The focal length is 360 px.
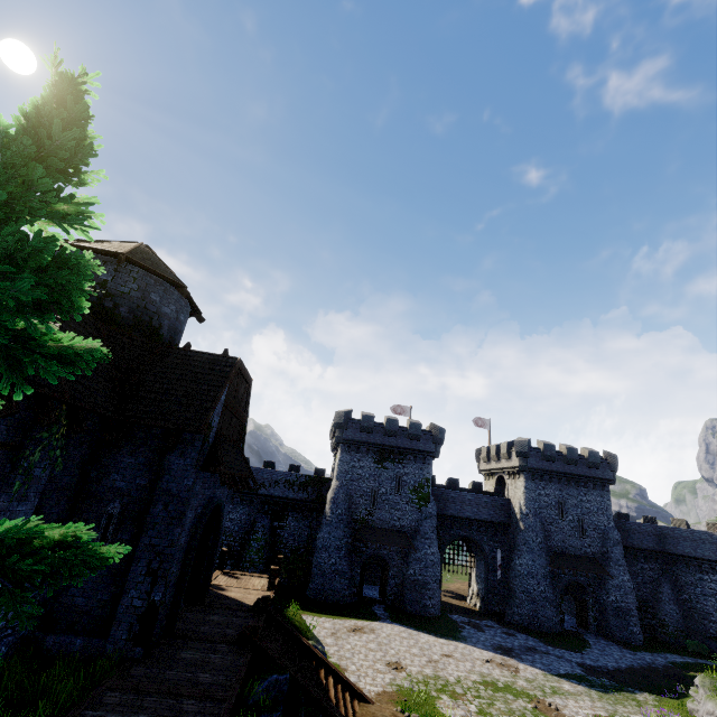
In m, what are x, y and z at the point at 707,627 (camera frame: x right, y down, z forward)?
(33.28, 25.69, 34.19)

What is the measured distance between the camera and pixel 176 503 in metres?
10.6

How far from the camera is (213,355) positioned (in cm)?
1393

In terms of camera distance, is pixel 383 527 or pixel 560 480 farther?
pixel 560 480

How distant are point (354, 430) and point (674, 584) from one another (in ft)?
119

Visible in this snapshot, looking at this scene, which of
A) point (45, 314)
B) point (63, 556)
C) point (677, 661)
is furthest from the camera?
point (677, 661)

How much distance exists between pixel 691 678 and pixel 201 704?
3549 cm

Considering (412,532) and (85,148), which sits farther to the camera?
(412,532)

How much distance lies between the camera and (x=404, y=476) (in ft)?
120

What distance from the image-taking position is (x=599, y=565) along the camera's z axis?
117 ft

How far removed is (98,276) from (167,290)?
92.3 inches

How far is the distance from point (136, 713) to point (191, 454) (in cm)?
573

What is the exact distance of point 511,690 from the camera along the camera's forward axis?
767 inches

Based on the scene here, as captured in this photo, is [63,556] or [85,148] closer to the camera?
[63,556]

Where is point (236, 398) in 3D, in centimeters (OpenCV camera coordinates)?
(-503, 165, 1484)

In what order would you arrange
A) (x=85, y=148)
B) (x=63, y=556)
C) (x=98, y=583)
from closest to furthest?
(x=63, y=556) < (x=85, y=148) < (x=98, y=583)

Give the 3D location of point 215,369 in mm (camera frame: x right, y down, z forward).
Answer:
(-5326, 397, 13367)

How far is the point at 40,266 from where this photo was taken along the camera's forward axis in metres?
3.31

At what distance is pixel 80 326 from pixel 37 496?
15.9 ft

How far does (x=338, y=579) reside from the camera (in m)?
32.0

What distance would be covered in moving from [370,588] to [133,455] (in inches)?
1412

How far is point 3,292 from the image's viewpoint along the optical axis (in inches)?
123

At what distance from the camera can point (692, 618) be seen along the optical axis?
35094 mm
